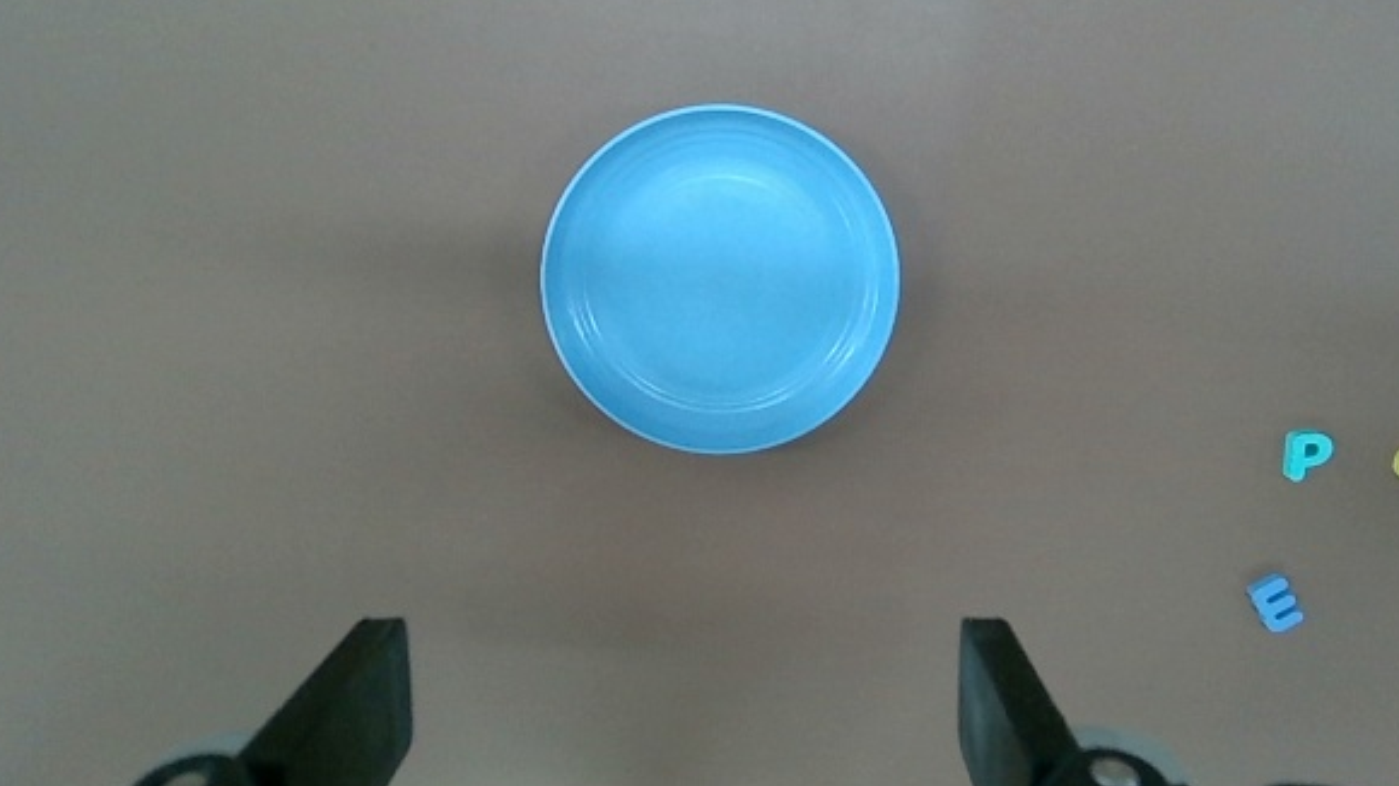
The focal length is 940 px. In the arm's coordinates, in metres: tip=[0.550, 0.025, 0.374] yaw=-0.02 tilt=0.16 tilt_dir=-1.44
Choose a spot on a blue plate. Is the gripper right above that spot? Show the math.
Blue plate: at (717, 280)
Where the gripper would land: (710, 232)
Offset right in the picture ≈ 0.004 m
Offset up in the picture ≈ -0.028 m
Picture right, in the arm's axes = (cos(yaw), sin(yaw)) = (cos(-0.02), sin(-0.02)) = (1.000, -0.020)
Picture up, in the arm's axes = (-sin(yaw), cos(yaw)) = (0.020, 1.000)
Move = offset right * picture right + offset up * picture up = 0.004 * (1.000, -0.020) + (-0.028) * (0.020, 1.000) = (0.003, -0.028) m
New position = tip + move = (0.550, 0.025) + (0.003, -0.028) = (0.553, -0.003) m
Length of the move = sqrt(0.003^2 + (-0.028)^2) = 0.028 m
Lined up (within 0.02 m)? 0.028 >= 0.02, so no
